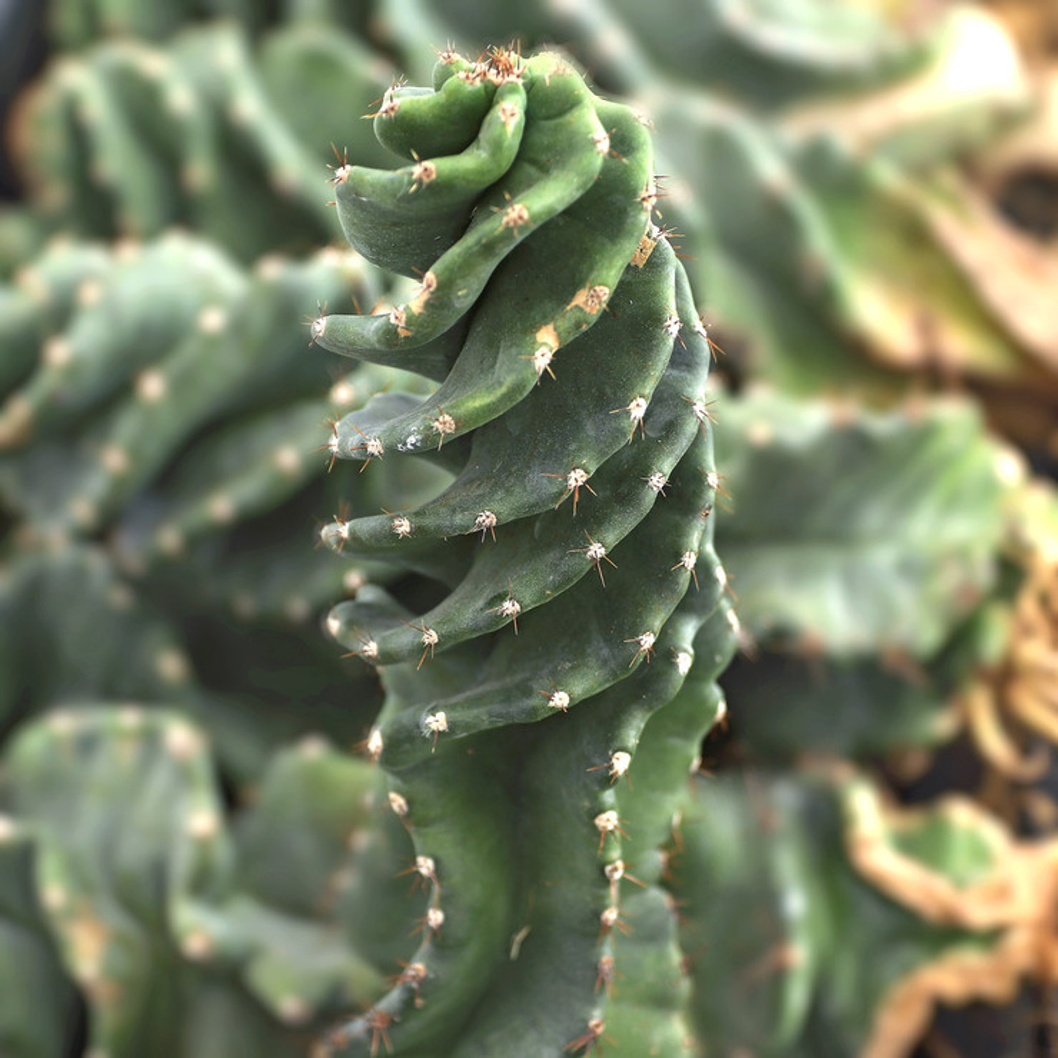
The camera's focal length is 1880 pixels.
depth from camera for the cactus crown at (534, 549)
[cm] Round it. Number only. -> 44
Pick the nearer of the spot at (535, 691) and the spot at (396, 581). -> spot at (535, 691)
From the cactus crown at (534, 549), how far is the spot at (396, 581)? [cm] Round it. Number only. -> 11
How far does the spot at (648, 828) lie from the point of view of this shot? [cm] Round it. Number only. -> 47
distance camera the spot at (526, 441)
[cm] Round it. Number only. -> 43
